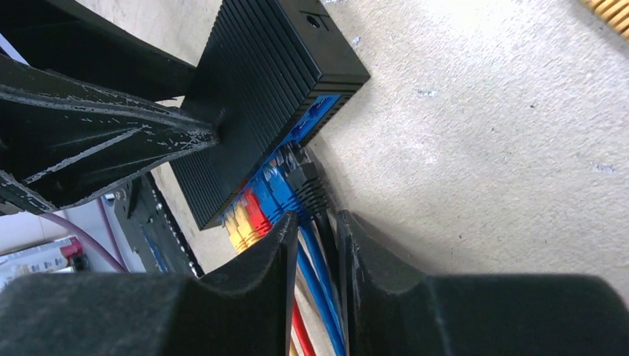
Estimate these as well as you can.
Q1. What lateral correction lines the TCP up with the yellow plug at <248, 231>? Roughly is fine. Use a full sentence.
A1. The off-center distance of the yellow plug at <248, 231> from the gripper centerline is 4 centimetres to the left.

